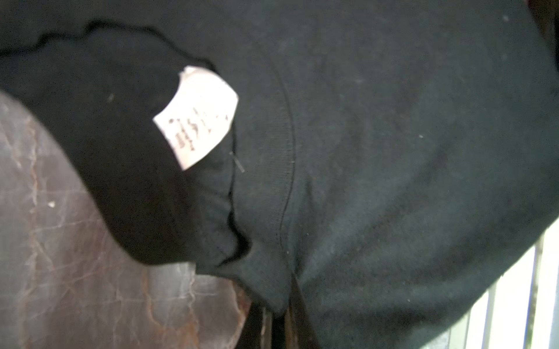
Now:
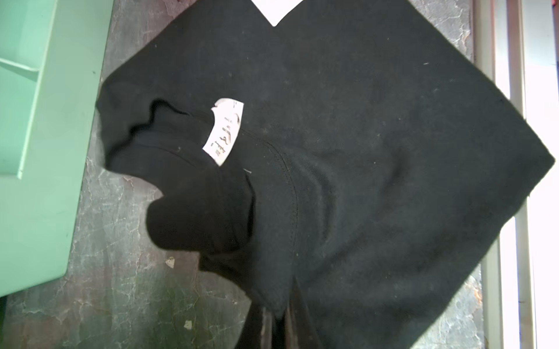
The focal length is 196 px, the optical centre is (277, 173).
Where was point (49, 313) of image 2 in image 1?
out of view
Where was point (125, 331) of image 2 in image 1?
out of view
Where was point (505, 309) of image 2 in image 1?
out of view
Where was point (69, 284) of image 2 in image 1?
out of view
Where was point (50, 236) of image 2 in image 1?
out of view
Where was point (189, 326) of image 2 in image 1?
out of view
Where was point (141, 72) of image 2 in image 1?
out of view
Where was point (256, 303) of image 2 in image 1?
on the gripper
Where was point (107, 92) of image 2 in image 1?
out of view
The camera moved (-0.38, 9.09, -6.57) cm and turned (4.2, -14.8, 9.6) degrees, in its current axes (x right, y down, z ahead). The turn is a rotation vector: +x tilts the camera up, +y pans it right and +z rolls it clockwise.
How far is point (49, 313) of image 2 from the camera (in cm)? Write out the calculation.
Match in image 1: out of view, so can't triangulate
Depth ≈ 17.7 cm
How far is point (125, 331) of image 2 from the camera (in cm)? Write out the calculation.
Match in image 1: out of view, so can't triangulate
Depth ≈ 16.5 cm
